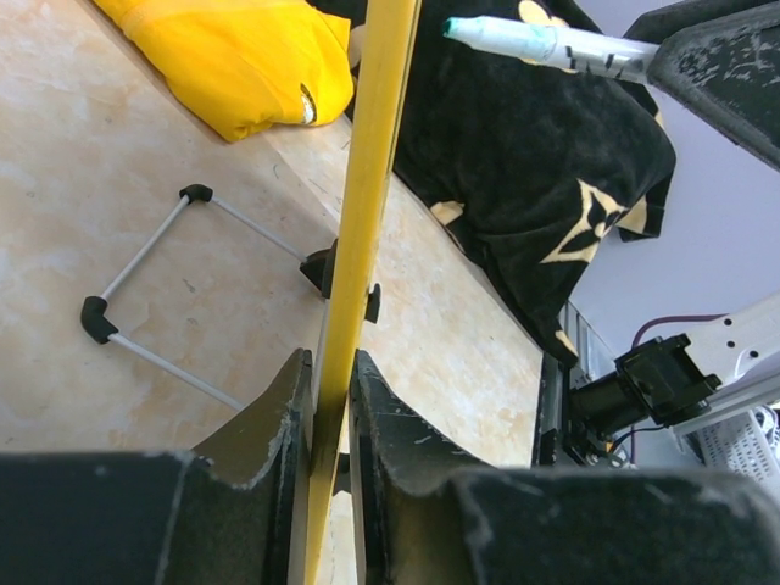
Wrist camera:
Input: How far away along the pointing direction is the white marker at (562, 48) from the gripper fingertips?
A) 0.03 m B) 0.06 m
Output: B
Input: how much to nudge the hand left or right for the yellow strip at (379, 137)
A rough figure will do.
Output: Right 0.01 m
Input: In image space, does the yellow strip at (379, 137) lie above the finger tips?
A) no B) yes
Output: B
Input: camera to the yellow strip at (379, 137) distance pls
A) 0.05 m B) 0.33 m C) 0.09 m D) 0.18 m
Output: C
